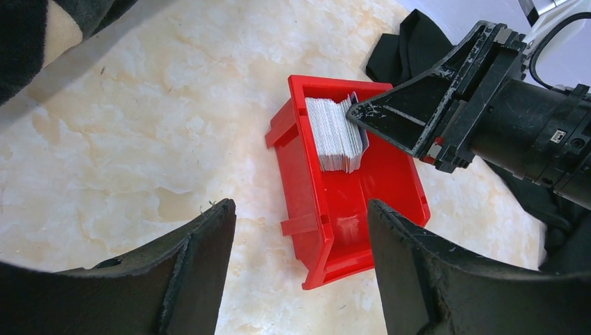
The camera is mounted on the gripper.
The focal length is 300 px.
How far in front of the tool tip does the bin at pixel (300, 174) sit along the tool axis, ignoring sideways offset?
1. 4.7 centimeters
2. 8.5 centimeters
2.
